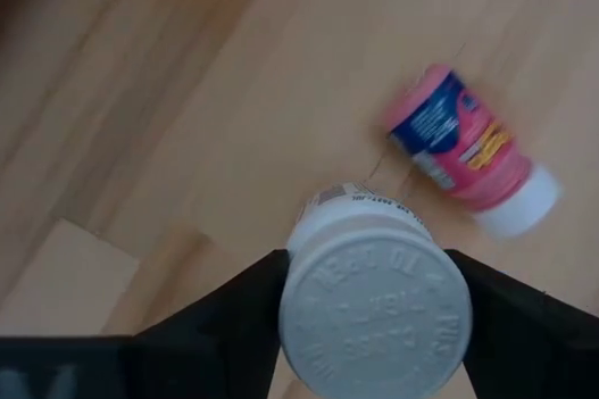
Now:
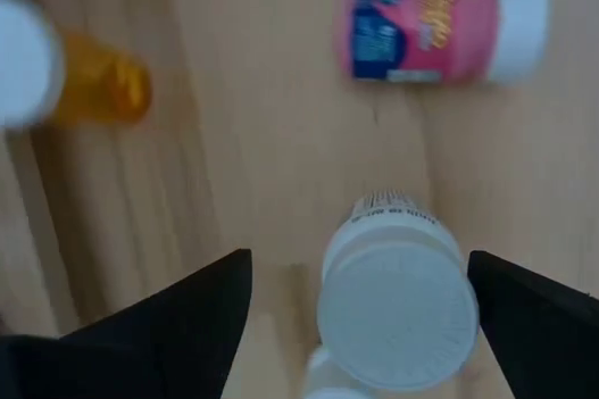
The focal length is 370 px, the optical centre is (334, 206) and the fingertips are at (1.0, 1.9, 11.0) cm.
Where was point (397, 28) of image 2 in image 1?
[457, 131]
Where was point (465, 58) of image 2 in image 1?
[477, 191]
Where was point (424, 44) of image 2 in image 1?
[463, 157]
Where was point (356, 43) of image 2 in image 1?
[421, 113]
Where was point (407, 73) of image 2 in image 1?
[433, 164]
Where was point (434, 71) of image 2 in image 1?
[451, 180]
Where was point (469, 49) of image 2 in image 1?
[487, 188]
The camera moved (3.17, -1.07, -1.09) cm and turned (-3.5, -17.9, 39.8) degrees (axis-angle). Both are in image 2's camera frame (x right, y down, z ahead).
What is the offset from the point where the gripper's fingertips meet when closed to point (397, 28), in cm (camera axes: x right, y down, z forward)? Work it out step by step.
Same point in image 1: (457, 131)
Lens distortion: small
Without the rotation = (457, 131) rotated by (3.5, 17.9, -39.8) degrees = (495, -18)
Parallax in x = 495 − 397 = 98 px
Pixels from centre = 495 − 334 = 161 px
Depth = (focal length × move right − pixels from centre × move ahead) / parallax = (370 × 3.17 − 161 × (-1.09)) / 98 = (1172.9 − (-175.49)) / 98 = 1348.39 / 98 = 13.8 cm
Right of the camera = (x − centre x) × depth / focal length = (397 − 334) × 13.8 / 370 = 2.3 cm
Down from the camera = (y − centre y) × depth / focal length = (28 − 206) × 13.8 / 370 = -6.6 cm
From the fingertips = (right, down, depth) − fingertips = (2.3, -6.6, 13.8) − (1.0, 1.9, 11.0) = (1.3, -8.5, 2.8) cm
Between the fingers? no
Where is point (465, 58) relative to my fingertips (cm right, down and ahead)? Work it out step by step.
Same point in image 1: (477, 191)
Lens distortion: small
Without the rotation = (477, 191) rotated by (3.5, 17.9, -39.8) degrees = (562, 16)
Parallax in x = 562 − 465 = 97 px
Pixels from centre = 562 − 334 = 228 px
Depth = (focal length × move right − pixels from centre × move ahead) / parallax = (370 × 3.17 − 228 × (-1.09)) / 97 = (1172.9 − (-248.52)) / 97 = 1421.42 / 97 = 14.7 cm
Right of the camera = (x − centre x) × depth / focal length = (465 − 334) × 14.7 / 370 = 5.2 cm
Down from the camera = (y − centre y) × depth / focal length = (58 − 206) × 14.7 / 370 = -5.9 cm
From the fingertips = (right, down, depth) − fingertips = (5.2, -5.9, 14.7) − (1.0, 1.9, 11.0) = (4.2, -7.8, 3.7) cm
Between the fingers? no
